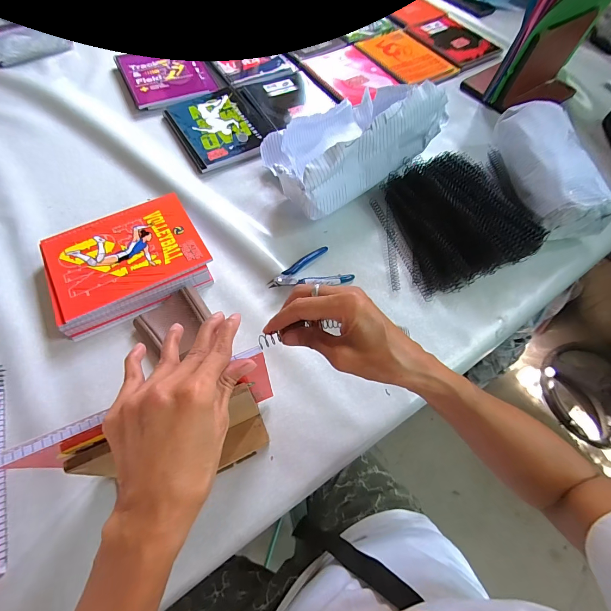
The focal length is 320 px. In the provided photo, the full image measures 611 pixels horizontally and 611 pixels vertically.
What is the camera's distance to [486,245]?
0.46 metres

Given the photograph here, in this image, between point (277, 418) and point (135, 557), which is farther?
point (277, 418)

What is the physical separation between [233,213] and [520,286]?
46.7 centimetres

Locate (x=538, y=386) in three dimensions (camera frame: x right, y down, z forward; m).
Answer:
(0.952, 0.330, 1.305)

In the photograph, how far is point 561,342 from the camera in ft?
4.48

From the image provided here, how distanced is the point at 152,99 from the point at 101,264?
434 mm

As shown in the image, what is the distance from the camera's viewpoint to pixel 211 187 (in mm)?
568

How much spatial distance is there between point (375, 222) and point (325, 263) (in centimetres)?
12.2

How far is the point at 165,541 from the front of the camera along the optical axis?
18.7cm

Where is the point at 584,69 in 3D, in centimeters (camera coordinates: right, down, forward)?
(73.7, -62.5, 84.5)

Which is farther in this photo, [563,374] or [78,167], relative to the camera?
[563,374]

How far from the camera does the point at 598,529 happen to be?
8.49 inches

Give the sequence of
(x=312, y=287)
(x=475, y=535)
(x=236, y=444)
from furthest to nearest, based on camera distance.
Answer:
1. (x=475, y=535)
2. (x=236, y=444)
3. (x=312, y=287)

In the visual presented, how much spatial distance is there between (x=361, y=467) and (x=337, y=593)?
0.691 feet

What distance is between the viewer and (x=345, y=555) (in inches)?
14.88

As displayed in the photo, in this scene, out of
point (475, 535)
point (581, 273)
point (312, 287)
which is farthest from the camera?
point (475, 535)

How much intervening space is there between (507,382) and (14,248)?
4.942 feet

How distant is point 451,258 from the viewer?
0.47 meters

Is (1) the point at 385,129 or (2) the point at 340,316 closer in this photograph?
(2) the point at 340,316

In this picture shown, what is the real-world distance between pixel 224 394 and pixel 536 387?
1.49m

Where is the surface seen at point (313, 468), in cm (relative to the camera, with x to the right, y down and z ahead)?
(0.9, 18.4, 36.0)

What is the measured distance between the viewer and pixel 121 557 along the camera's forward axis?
0.607 feet

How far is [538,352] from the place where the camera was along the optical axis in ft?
4.44
